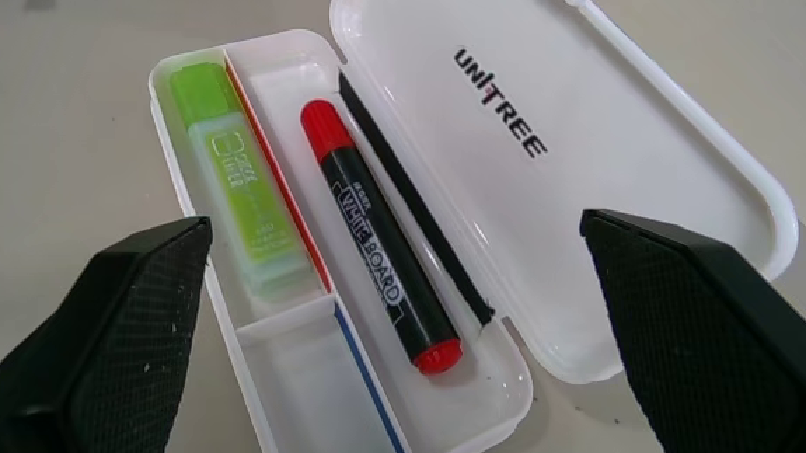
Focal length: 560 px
By my estimate, the red marker located at x=377, y=234 is twenty centimetres from the camera.
The green marker located at x=238, y=178 is at a depth of twenty-two centimetres.
